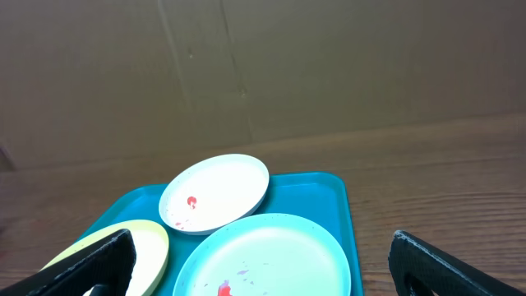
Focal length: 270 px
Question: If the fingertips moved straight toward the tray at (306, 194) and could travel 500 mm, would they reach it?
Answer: yes

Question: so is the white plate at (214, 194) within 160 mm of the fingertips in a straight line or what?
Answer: no

